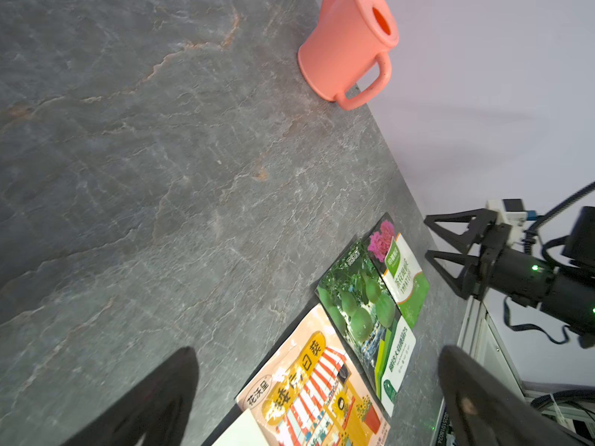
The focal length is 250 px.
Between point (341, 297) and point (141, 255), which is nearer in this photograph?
point (141, 255)

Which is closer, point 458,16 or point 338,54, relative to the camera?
point 338,54

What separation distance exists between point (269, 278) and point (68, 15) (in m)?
0.27

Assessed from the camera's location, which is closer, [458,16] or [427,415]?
[427,415]

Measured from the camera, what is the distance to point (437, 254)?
0.38m

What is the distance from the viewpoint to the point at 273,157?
301 millimetres

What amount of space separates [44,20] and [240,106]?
15.9 cm

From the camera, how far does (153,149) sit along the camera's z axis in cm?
22.6

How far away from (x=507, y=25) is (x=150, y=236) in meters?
0.55

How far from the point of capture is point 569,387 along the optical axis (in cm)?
50.6

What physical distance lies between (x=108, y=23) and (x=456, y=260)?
18.79 inches

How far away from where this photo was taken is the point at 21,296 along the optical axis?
0.16 metres

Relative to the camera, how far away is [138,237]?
0.20 metres

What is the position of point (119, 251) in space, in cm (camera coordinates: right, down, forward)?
(-13.1, 1.9, 19.4)

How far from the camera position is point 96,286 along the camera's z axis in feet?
0.60

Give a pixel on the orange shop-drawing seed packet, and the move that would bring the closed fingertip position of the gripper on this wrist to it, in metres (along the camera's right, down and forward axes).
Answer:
(312,389), offset (0.010, 0.105, 0.154)

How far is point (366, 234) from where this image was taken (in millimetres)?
371

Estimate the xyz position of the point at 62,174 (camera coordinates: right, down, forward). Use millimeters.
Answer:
(-164, -32, 187)
